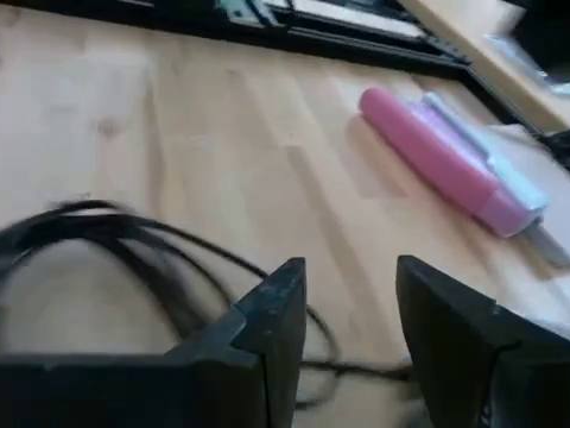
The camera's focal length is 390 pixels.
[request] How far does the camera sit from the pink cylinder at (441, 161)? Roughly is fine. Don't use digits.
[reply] thirty centimetres
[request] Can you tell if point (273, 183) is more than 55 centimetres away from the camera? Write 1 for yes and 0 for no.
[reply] 0
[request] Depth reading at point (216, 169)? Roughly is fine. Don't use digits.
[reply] twenty-five centimetres
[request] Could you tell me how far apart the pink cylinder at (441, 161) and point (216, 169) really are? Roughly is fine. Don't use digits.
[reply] seventeen centimetres
